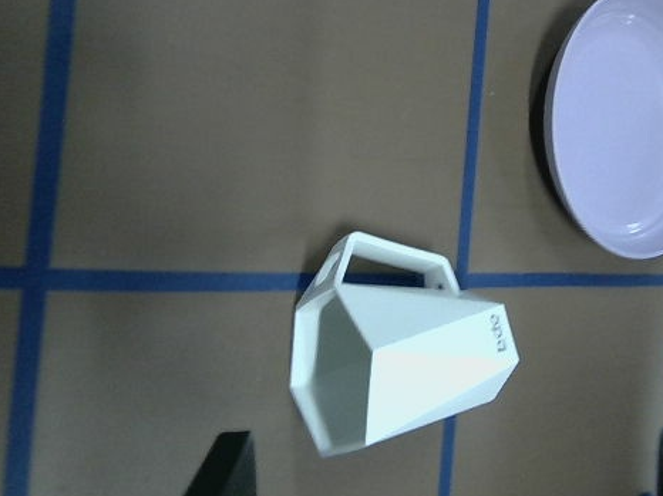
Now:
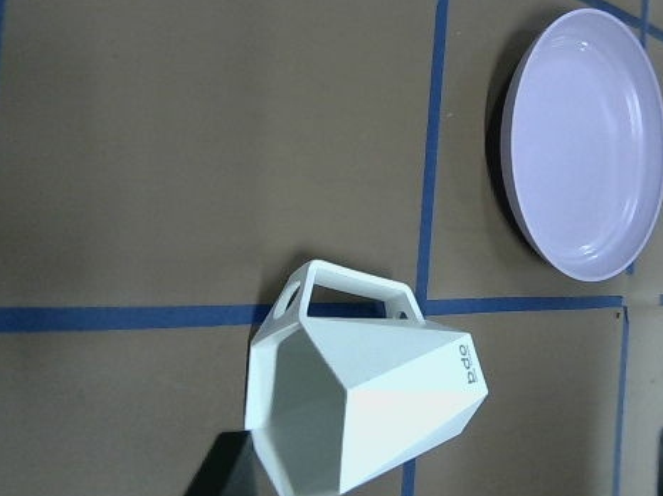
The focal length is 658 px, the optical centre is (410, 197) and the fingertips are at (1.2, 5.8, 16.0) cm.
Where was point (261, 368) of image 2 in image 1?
[305, 331]
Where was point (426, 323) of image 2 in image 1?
[461, 294]
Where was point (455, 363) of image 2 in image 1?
[485, 331]
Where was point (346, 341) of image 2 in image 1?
[377, 307]
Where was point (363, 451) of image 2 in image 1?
[389, 408]
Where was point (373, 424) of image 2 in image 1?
[395, 381]
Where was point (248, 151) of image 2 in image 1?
[294, 132]
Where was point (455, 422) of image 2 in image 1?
[487, 388]
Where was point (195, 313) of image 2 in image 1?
[246, 279]
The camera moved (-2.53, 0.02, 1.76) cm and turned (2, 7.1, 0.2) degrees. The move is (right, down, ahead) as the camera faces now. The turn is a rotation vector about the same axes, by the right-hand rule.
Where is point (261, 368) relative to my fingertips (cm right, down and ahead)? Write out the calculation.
Match in image 1: (305, 331)
Lens distortion: small
Corrected for the turn = (305, 331) rotated by (-2, -7.1, -0.2) degrees = (219, 360)
Parallax in x = 219 − 261 = -42 px
Pixels from centre = 219 − 410 = -191 px
Depth = (focal length × move right − pixels from centre × move ahead) ÷ parallax = (658 × (-2.53) − (-191) × 1.76) ÷ (-42) = (-1664.74 − (-336.16)) ÷ (-42) = -1328.58 ÷ (-42) = 31.6 cm
Right of the camera = (x − centre x) × depth ÷ focal length = (261 − 410) × 31.6 ÷ 658 = -7.2 cm
Down from the camera = (y − centre y) × depth ÷ focal length = (368 − 197) × 31.6 ÷ 658 = 8.2 cm
Offset = (right, down, depth) − fingertips = (-7.2, 8.2, 31.6) − (1.2, 5.8, 16.0) = (-8.4, 2.4, 15.6) cm
Would the fingertips close on that exact spot? no
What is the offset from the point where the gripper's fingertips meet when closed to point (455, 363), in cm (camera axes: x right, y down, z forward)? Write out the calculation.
Match in image 1: (485, 331)
Lens distortion: small
Corrected for the turn = (485, 331) rotated by (-2, -7.1, -0.2) degrees = (404, 354)
Parallax in x = 404 − 455 = -51 px
Pixels from centre = 404 − 410 = -6 px
Depth = (focal length × move right − pixels from centre × move ahead) ÷ parallax = (658 × (-2.53) − (-6) × 1.76) ÷ (-51) = (-1664.74 − (-10.56)) ÷ (-51) = -1654.18 ÷ (-51) = 32.4 cm
Right of the camera = (x − centre x) × depth ÷ focal length = (455 − 410) × 32.4 ÷ 658 = 2.2 cm
Down from the camera = (y − centre y) × depth ÷ focal length = (363 − 197) × 32.4 ÷ 658 = 8.2 cm
Offset = (right, down, depth) − fingertips = (2.2, 8.2, 32.4) − (1.2, 5.8, 16.0) = (1.0, 2.4, 16.4) cm
Would the fingertips close on that exact spot? no
